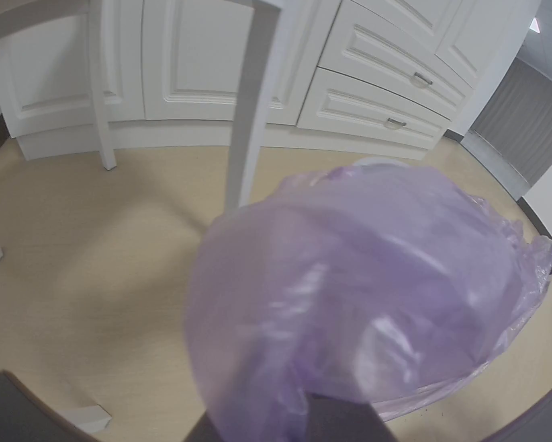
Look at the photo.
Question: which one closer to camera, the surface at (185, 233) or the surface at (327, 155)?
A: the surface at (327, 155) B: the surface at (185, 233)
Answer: B

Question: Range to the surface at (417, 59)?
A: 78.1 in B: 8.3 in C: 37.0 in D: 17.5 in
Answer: D

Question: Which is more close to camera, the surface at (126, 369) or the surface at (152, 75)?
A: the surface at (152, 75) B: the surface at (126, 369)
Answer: B

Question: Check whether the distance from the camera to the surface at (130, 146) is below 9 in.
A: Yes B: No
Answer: B

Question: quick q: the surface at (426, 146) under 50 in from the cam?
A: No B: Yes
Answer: B

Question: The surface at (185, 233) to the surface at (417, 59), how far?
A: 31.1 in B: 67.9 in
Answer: A

